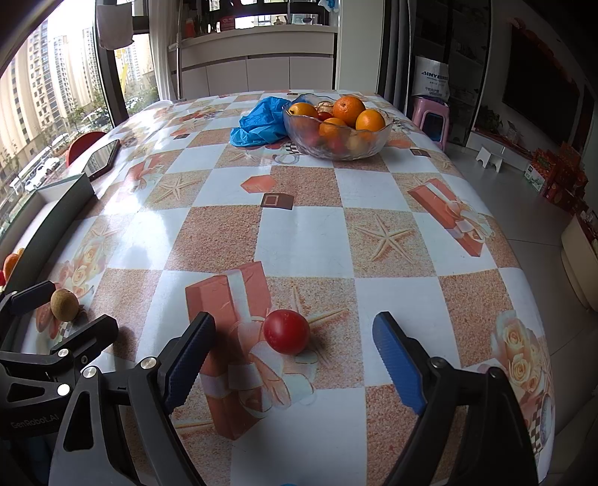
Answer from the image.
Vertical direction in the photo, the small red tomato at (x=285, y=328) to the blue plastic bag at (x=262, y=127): up.
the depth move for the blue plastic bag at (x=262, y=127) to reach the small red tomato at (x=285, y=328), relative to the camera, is closer
